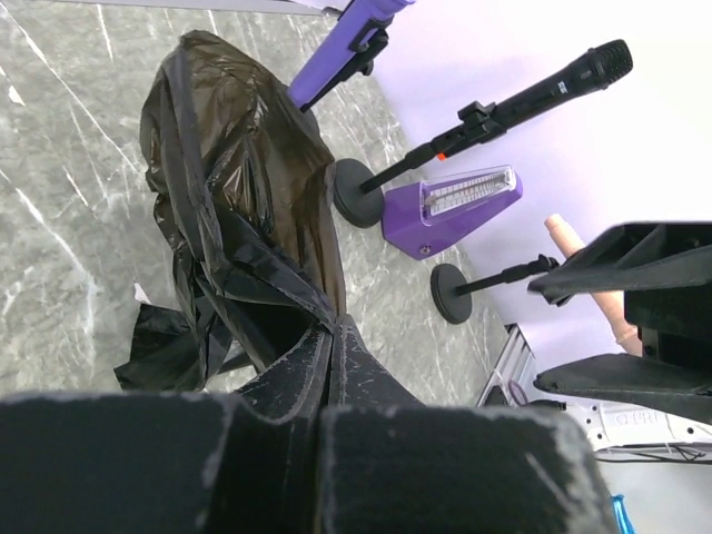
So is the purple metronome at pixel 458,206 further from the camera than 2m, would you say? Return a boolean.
false
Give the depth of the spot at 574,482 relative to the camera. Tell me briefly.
The z-distance from the camera to the spot at 574,482 is 0.030m.
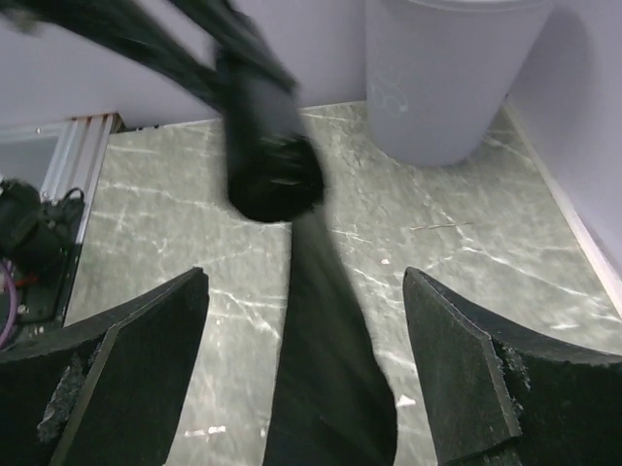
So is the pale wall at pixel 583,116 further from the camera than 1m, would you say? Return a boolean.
false
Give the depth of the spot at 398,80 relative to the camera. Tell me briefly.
The z-distance from the camera to the spot at 398,80 is 0.491m.
